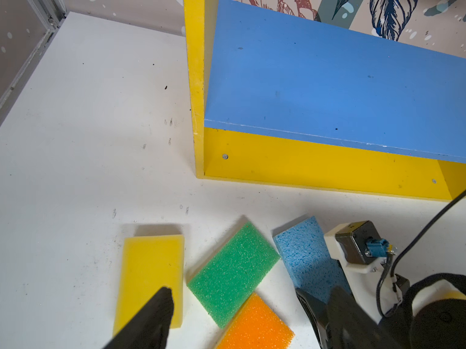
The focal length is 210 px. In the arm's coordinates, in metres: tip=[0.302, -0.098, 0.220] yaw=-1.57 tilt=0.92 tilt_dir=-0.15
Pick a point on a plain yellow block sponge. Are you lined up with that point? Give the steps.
Plain yellow block sponge: pixel (150, 268)
Going straight down, the gripper lands at: (216, 287)
Offset right in the image ≈ -0.080 m
Offset up in the image ≈ 0.019 m
Image right, in the arm's axes = (cos(yaw), sin(yaw)) = (cos(-1.57), sin(-1.57)) = (0.001, -1.000)
Image up, in the arm's axes = (-sin(yaw), cos(yaw)) = (1.000, 0.001)
Move = offset right · image right + offset up · image up = -0.080 · (0.001, -1.000) + 0.019 · (1.000, 0.001) = (0.019, 0.080) m
Goal = tip + move = (0.302, -0.098) + (0.019, 0.080) = (0.321, -0.018) m
Distance to move = √(0.019² + 0.080²) = 0.082 m
Lined up (within 0.02 m)? 0.082 ≥ 0.02, so no
